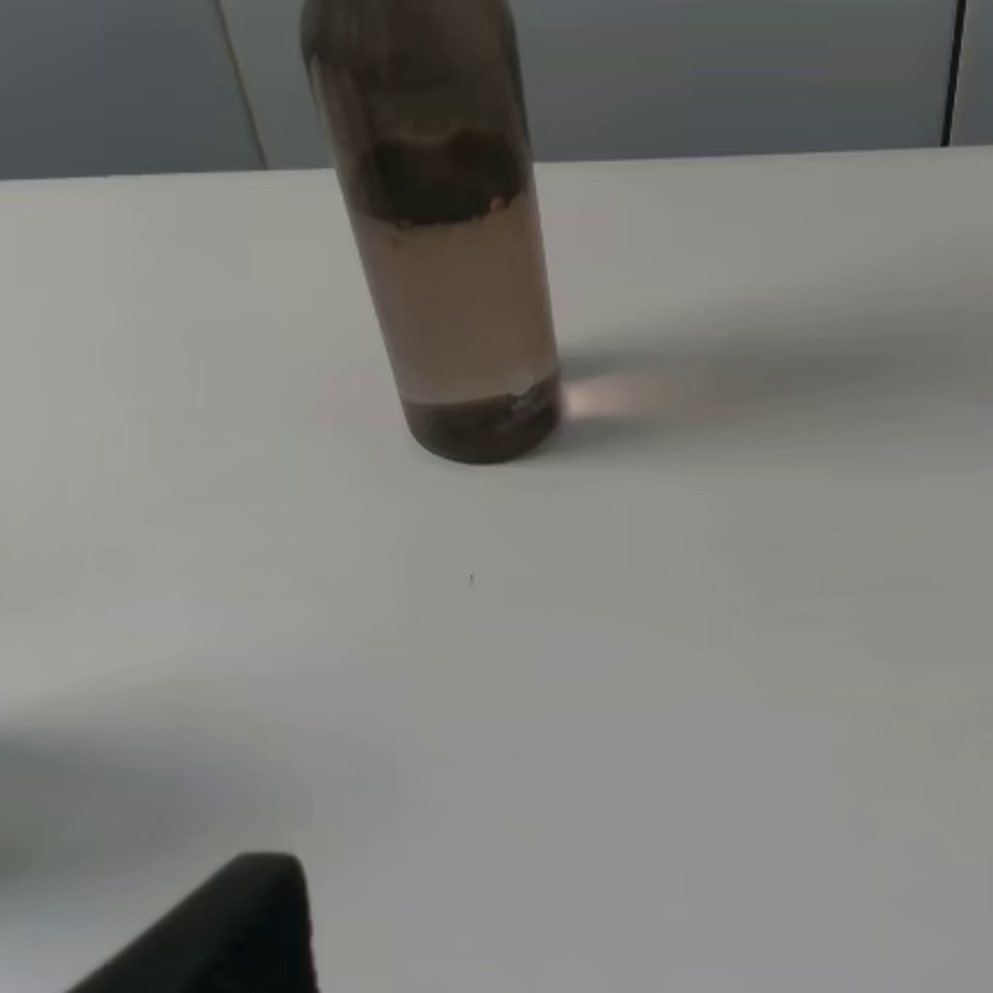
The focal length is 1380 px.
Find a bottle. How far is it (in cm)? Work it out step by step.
Location: (444, 269)
Edges: (355, 235), (538, 209)
Span in pixels = √((538 - 355)² + (235 - 209)²) = 185 px
Actual span ≈ 6.6 cm
Distance from the camera = focal length · actual span / span in pixels = 1380 · 6.6 / 185 = 49.2 cm
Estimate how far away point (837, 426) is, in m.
0.569
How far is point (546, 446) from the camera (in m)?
0.567
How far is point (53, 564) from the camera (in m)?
0.521
